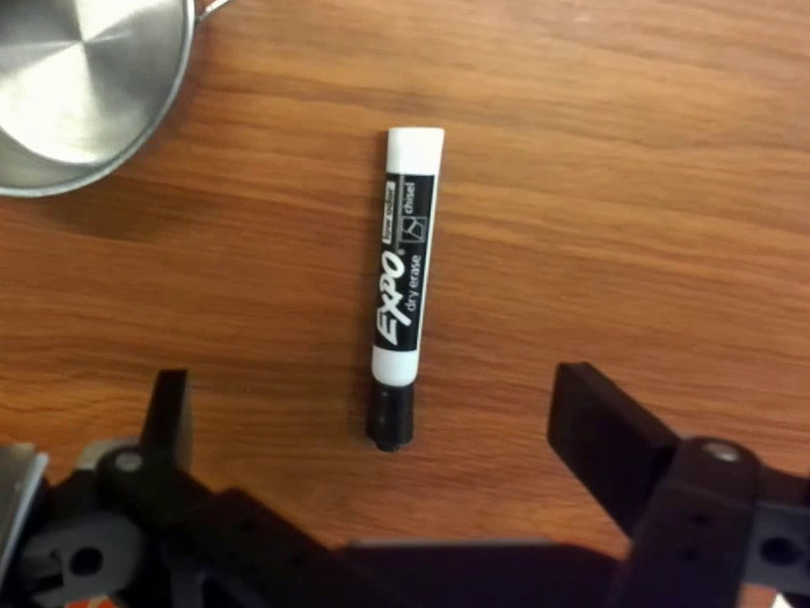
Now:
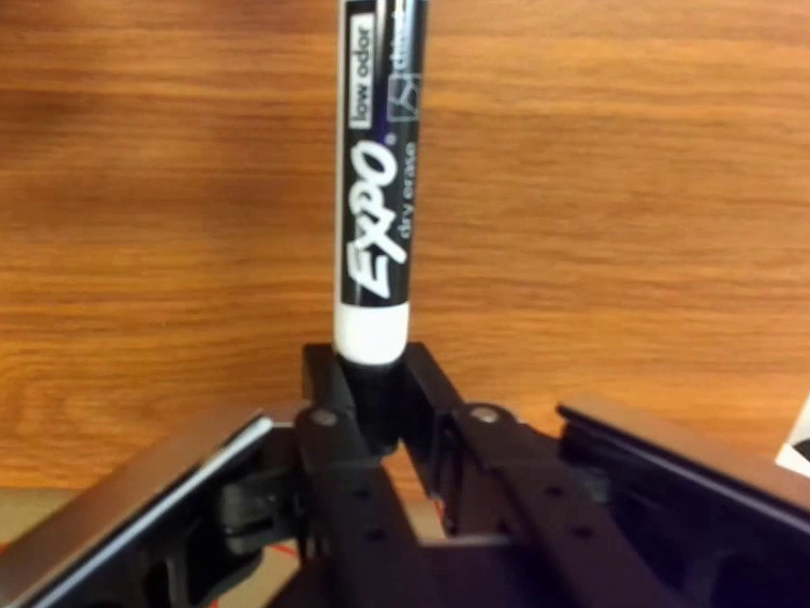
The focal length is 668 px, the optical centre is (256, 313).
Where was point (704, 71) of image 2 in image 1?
[705, 240]
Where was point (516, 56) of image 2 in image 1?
[559, 210]
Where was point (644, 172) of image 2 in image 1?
[658, 313]
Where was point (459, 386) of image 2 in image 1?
[494, 481]
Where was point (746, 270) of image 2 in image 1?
[744, 407]
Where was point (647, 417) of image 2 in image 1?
moved
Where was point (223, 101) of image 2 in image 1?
[331, 214]
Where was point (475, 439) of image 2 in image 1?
on the gripper
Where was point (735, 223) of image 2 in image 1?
[734, 366]
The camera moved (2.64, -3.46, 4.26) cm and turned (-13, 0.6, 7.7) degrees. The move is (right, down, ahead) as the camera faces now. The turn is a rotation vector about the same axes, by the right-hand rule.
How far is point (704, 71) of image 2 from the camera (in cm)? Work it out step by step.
Same point in image 1: (705, 240)
Lens distortion: small
Without the rotation = (705, 240) rotated by (13, -0.6, -7.7) degrees = (698, 17)
Shift in y = 17 - 71 = -54 px
Pixels from centre = 17 - 313 = -296 px
Depth = (focal length · move down - pixels from centre · move ahead) / shift = (668 · (-3.46) - (-296) · 4.26) / (-54) = (-2311.28 - (-1260.96)) / (-54) = -1050.32 / (-54) = 19.5 cm
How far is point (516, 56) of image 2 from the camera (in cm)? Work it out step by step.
Same point in image 1: (559, 210)
Lens distortion: small
Without the rotation = (559, 210) rotated by (13, -0.6, -7.7) degrees = (544, 4)
Shift in y = 4 - 56 = -52 px
Pixels from centre = 4 - 313 = -309 px
Depth = (focal length · move down - pixels from centre · move ahead) / shift = (668 · (-3.46) - (-309) · 4.26) / (-52) = (-2311.28 - (-1316.34)) / (-52) = -994.94 / (-52) = 19.1 cm
